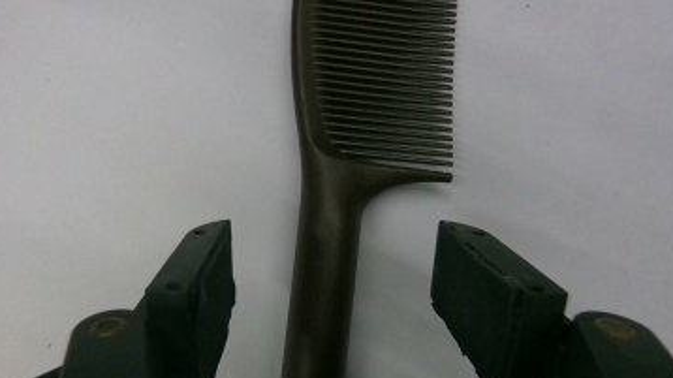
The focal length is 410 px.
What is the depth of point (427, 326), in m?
0.129
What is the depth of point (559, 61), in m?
0.128
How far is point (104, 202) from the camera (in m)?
0.135
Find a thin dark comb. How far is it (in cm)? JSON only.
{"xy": [380, 42], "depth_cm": 12.8}
